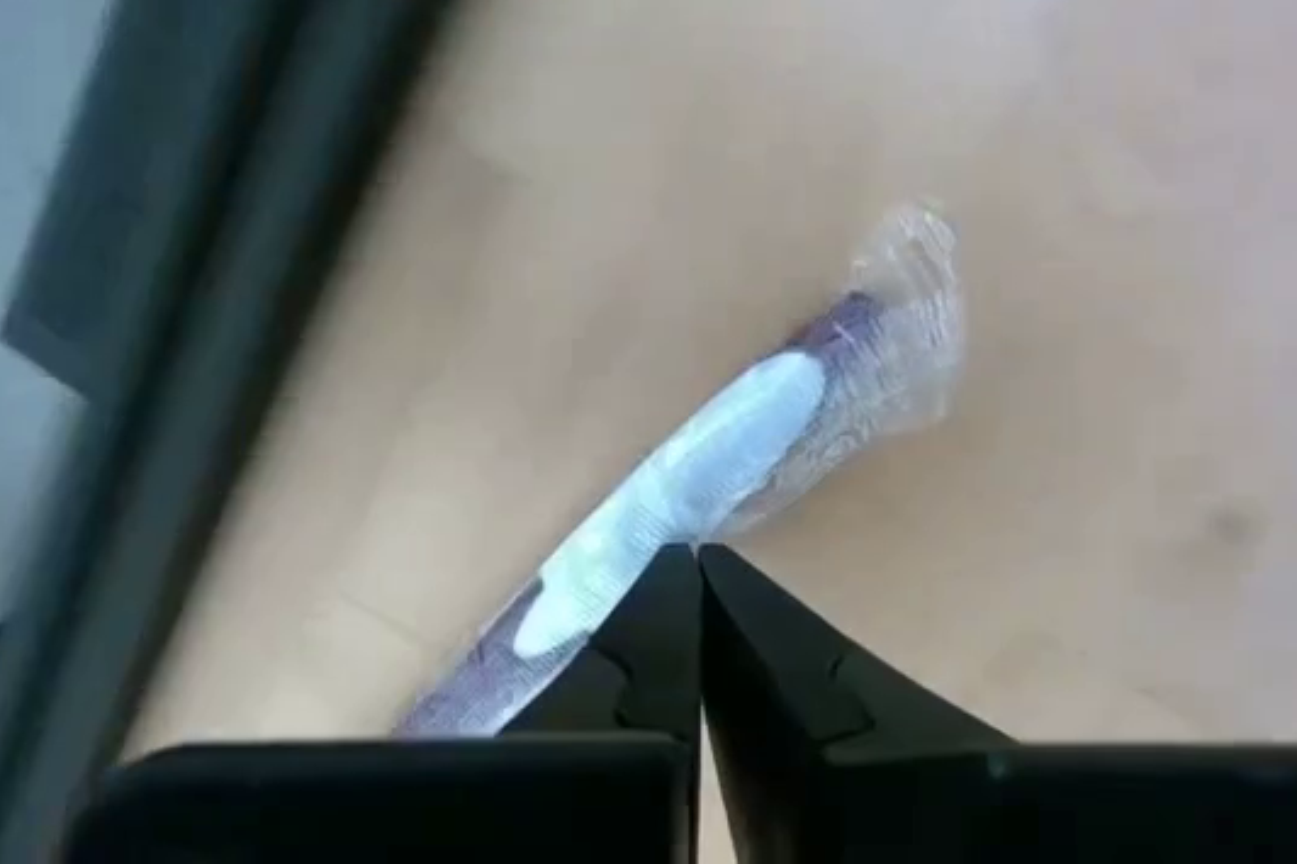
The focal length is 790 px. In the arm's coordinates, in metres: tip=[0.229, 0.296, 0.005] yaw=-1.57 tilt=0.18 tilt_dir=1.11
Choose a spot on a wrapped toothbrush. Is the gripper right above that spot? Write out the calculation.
Wrapped toothbrush: at (711, 463)
Spot straight below the gripper: (695, 540)
Gap right in the picture ≈ 0.002 m
Gap up in the picture ≈ 0.014 m
Picture right, in the arm's axes = (cos(yaw), sin(yaw)) = (cos(-1.57), sin(-1.57)) = (0.001, -1.000)
Picture up, in the arm's axes = (-sin(yaw), cos(yaw)) = (1.000, 0.001)
Move = gap right × picture right + gap up × picture up = 0.002 × (0.001, -1.000) + 0.014 × (1.000, 0.001) = (0.014, -0.002) m
Goal = tip + move = (0.229, 0.296) + (0.014, -0.002) = (0.243, 0.294) m
Length of the move = √(0.014² + (-0.002)²) = 0.014 m
Lined up (within 0.02 m)? 0.014 < 0.02, so yes
